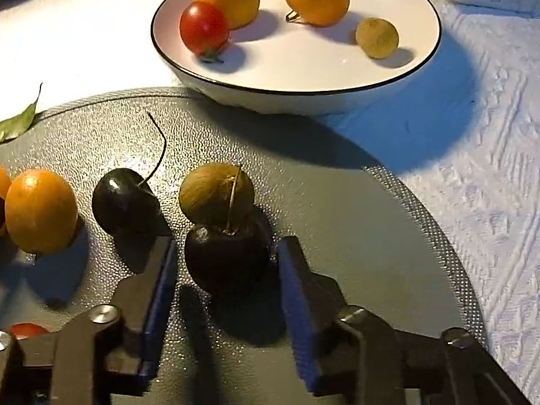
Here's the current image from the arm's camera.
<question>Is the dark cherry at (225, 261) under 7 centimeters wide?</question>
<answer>Yes.</answer>
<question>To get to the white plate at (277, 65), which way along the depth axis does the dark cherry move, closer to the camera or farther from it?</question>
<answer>Farther.</answer>
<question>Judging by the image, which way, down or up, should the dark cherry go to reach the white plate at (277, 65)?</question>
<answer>Up.</answer>
